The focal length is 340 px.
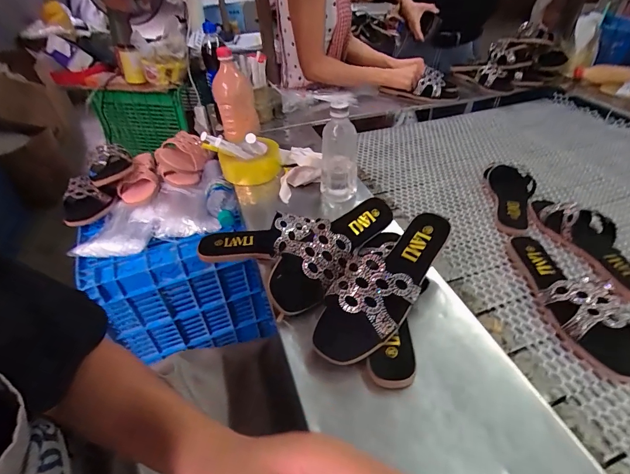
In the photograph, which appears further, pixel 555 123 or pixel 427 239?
pixel 555 123

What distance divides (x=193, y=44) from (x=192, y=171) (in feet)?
3.108

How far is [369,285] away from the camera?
383 mm

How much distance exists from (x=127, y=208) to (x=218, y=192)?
0.738 feet

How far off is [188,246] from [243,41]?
1.260m

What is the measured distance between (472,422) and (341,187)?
453 millimetres

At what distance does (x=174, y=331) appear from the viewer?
80.1cm

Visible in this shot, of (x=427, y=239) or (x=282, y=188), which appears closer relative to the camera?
(x=427, y=239)

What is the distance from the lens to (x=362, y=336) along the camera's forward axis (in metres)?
0.446

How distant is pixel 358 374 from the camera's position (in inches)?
15.62

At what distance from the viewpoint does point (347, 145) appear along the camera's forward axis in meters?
0.578

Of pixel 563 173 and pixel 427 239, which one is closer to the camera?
pixel 427 239

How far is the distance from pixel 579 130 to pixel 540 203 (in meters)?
0.437

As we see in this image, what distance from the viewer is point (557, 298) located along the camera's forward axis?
437mm

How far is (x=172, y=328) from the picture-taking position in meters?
0.794

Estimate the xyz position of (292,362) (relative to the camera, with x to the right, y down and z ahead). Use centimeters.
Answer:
(-2.7, 15.1, 41.0)

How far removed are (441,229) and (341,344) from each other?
8.02 inches

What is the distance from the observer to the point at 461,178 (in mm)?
749

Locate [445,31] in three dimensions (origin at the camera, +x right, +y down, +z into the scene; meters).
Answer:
(0.480, -0.750, 1.225)

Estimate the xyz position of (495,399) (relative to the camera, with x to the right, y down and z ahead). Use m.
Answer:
(0.194, 0.174, 0.356)

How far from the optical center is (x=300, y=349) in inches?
16.68

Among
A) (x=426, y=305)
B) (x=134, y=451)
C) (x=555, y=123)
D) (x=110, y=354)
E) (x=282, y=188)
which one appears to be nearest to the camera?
(x=134, y=451)

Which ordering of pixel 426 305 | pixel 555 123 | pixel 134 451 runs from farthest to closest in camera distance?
pixel 555 123
pixel 426 305
pixel 134 451
